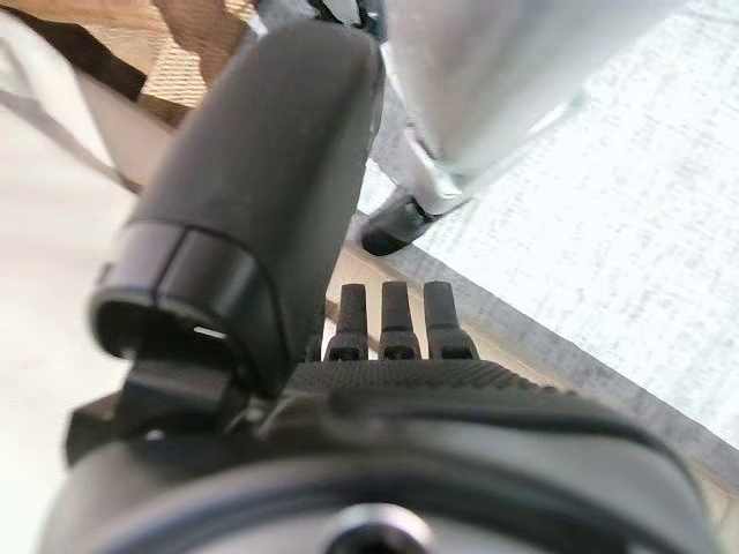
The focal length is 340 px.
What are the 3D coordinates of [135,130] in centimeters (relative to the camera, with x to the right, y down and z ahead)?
(-30.4, -21.3, 51.8)

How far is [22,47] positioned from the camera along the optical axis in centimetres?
47.1

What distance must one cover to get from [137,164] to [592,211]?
2.315 feet

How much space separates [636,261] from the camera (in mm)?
581

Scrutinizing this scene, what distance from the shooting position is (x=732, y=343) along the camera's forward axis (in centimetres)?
57.5

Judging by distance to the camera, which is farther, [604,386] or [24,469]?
[604,386]

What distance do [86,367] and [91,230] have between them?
157 millimetres

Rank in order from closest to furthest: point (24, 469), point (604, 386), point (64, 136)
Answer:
point (24, 469), point (64, 136), point (604, 386)

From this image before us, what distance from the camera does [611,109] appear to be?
552mm

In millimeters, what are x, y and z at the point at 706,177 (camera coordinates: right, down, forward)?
(576, -154, 542)

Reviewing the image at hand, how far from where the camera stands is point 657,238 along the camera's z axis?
1.868 ft

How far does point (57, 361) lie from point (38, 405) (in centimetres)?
3.4

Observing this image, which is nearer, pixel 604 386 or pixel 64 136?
pixel 64 136

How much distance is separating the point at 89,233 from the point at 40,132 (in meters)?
0.176

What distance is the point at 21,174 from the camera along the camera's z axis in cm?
37.0

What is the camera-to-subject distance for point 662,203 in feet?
1.835

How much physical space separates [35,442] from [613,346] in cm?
78.9

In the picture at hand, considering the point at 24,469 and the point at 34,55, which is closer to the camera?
the point at 24,469

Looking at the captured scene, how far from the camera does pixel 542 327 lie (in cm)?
62.5

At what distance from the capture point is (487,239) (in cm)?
61.5

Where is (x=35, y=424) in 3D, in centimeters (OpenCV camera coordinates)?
(-23.1, 11.3, 26.1)

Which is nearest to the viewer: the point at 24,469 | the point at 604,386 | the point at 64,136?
the point at 24,469

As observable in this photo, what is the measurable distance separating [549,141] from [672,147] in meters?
0.184
